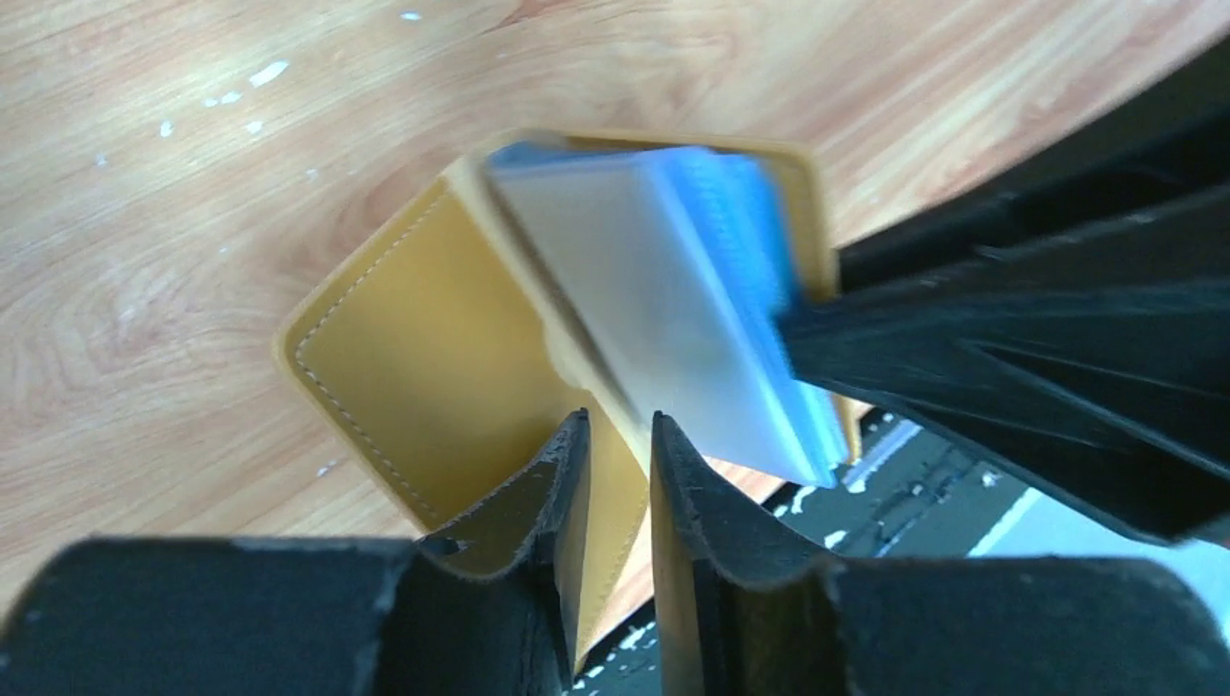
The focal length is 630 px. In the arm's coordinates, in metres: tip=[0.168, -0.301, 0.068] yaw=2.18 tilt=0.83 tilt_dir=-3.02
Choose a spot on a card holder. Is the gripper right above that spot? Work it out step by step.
Card holder: at (399, 329)
Where the gripper would land: (535, 378)
Gap right in the picture ≈ -0.049 m
Gap up in the picture ≈ 0.027 m
Picture right, in the arm's axes = (cos(yaw), sin(yaw)) = (cos(2.18), sin(2.18)) = (-0.572, 0.820)
Picture up, in the arm's axes = (-sin(yaw), cos(yaw)) = (-0.820, -0.572)
Move = gap right × picture right + gap up × picture up = -0.049 × (-0.572, 0.820) + 0.027 × (-0.820, -0.572) = (0.006, -0.056) m
Goal = tip + move = (0.168, -0.301) + (0.006, -0.056) = (0.174, -0.357) m
Distance to move = √(0.006² + (-0.056)²) = 0.056 m
Lined up (within 0.02 m)? 0.056 ≥ 0.02, so no
